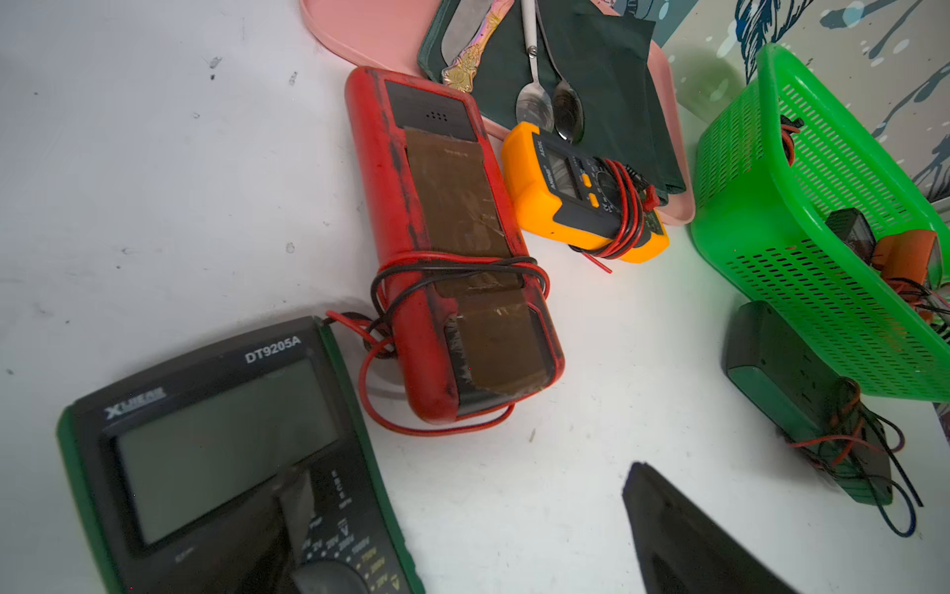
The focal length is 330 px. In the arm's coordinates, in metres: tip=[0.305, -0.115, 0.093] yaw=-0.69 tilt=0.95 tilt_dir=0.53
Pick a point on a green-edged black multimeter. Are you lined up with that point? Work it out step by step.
Green-edged black multimeter: pixel (216, 452)
Going straight down, the gripper lands at: (397, 462)
Gap right in the picture ≈ -0.072 m
Gap up in the picture ≈ 0.005 m
Picture right, in the arm's axes = (cos(yaw), sin(yaw)) = (cos(-0.69), sin(-0.69)) = (0.771, -0.637)
Picture up, in the arm's axes = (-sin(yaw), cos(yaw)) = (0.637, 0.771)
Move = gap right × picture right + gap up × picture up = -0.072 × (0.771, -0.637) + 0.005 × (0.637, 0.771) = (-0.052, 0.050) m
Goal = tip + move = (0.305, -0.115) + (-0.052, 0.050) = (0.253, -0.065) m
Length of the move = √((-0.052)² + 0.050²) = 0.072 m
Lined up (within 0.02 m)? 0.072 ≥ 0.02, so no
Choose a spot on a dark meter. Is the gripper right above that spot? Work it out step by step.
Dark meter: pixel (802, 391)
Going straight down, the gripper lands at: (397, 462)
Gap right in the picture ≈ 0.334 m
Gap up in the picture ≈ 0.045 m
Picture right, in the arm's axes = (cos(yaw), sin(yaw)) = (cos(-0.69), sin(-0.69)) = (0.771, -0.637)
Picture up, in the arm's axes = (-sin(yaw), cos(yaw)) = (0.637, 0.771)
Move = gap right × picture right + gap up × picture up = 0.334 × (0.771, -0.637) + 0.045 × (0.637, 0.771) = (0.286, -0.178) m
Goal = tip + move = (0.305, -0.115) + (0.286, -0.178) = (0.591, -0.293) m
Length of the move = √(0.286² + (-0.178)²) = 0.337 m
Lined up (within 0.02 m)? 0.337 ≥ 0.02, so no
